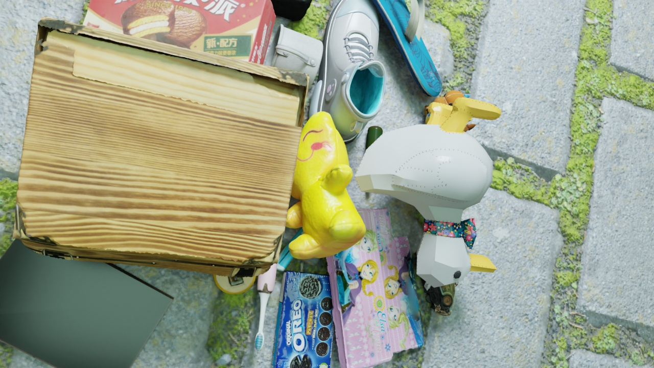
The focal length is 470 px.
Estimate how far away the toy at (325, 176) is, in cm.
64.4
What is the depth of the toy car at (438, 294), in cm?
74.9
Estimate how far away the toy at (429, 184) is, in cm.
67.1
